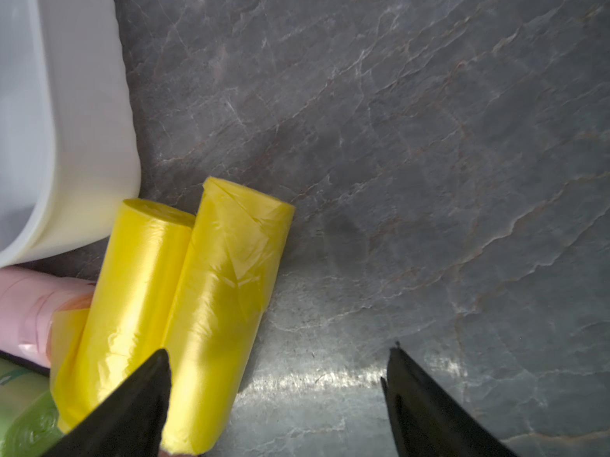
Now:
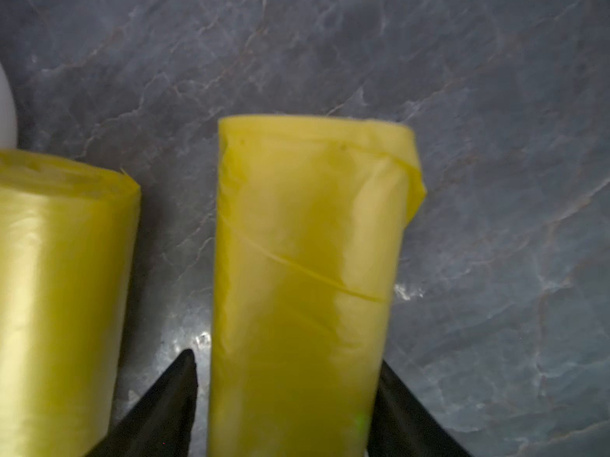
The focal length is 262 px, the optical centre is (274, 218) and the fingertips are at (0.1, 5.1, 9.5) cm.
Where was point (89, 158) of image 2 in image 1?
[178, 205]
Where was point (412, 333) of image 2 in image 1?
[363, 336]
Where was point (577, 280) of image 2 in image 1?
[481, 308]
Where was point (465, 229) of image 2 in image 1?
[396, 264]
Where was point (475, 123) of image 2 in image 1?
[398, 197]
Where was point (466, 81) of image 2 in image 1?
[391, 173]
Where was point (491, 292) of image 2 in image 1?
[418, 311]
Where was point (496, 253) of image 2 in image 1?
[419, 282]
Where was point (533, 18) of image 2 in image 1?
[429, 139]
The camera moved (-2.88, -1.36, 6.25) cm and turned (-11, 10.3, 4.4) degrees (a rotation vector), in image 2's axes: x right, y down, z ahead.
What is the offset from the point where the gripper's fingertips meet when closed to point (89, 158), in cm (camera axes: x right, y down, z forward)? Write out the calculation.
Same point in image 1: (178, 205)
Lens distortion: small
Without the rotation = (178, 205) rotated by (11, -10.3, -4.4) degrees = (114, 160)
Parallax in x = 114 - 89 = 25 px
Pixels from centre = 114 - 274 = -160 px
Depth = (focal length · move right - pixels from centre · move ahead) / parallax = (262 · (-2.88) - (-160) · 6.25) / 25 = (-754.56 - (-1000)) / 25 = 245.44 / 25 = 9.8 cm
Right of the camera = (x - centre x) · depth / focal length = (89 - 274) · 9.8 / 262 = -6.9 cm
Down from the camera = (y - centre y) · depth / focal length = (158 - 218) · 9.8 / 262 = -2.2 cm
From the fingertips = (right, down, depth) - fingertips = (-6.9, -2.2, 9.8) - (0.1, 5.1, 9.5) = (-7.0, -7.3, 0.3) cm
Between the fingers? no
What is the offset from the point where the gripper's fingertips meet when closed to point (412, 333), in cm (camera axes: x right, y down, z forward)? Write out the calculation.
Same point in image 1: (363, 336)
Lens distortion: small
Without the rotation = (363, 336) rotated by (11, -10.3, -4.4) degrees = (315, 271)
Parallax in x = 315 - 412 = -97 px
Pixels from centre = 315 - 274 = 41 px
Depth = (focal length · move right - pixels from centre · move ahead) / parallax = (262 · (-2.88) - 41 · 6.25) / (-97) = (-754.56 - 256.25) / (-97) = -1010.81 / (-97) = 10.4 cm
Right of the camera ≈ 5.5 cm
Down from the camera ≈ 4.3 cm
From the fingertips = (right, down, depth) - fingertips = (5.5, 4.3, 10.4) - (0.1, 5.1, 9.5) = (5.4, -0.8, 0.9) cm
Between the fingers? no
